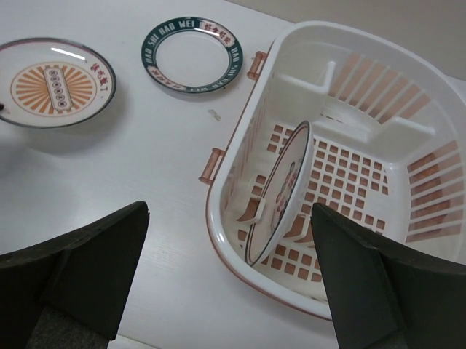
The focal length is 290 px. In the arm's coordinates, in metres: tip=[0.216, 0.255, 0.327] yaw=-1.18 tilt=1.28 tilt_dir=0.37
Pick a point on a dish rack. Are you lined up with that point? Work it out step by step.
Dish rack: at (378, 80)
Where the gripper would land if it went straight down: (222, 251)
Gap right in the image: about 0.256 m
Gap up in the image: about 0.295 m
Image right, in the arm's axes = (cos(yaw), sin(yaw)) = (cos(-1.18), sin(-1.18)) = (0.381, -0.925)
Image up, in the arm's axes = (-sin(yaw), cos(yaw)) = (0.925, 0.381)
Move = gap right * image right + gap up * image up = 0.256 * (0.381, -0.925) + 0.295 * (0.925, 0.381) = (0.370, -0.124) m
New position = tip + move = (0.216, 0.255) + (0.370, -0.124) = (0.586, 0.131) m
Length of the move = sqrt(0.370^2 + (-0.124)^2) = 0.390 m
Lined up (within 0.02 m)? 0.390 >= 0.02, so no
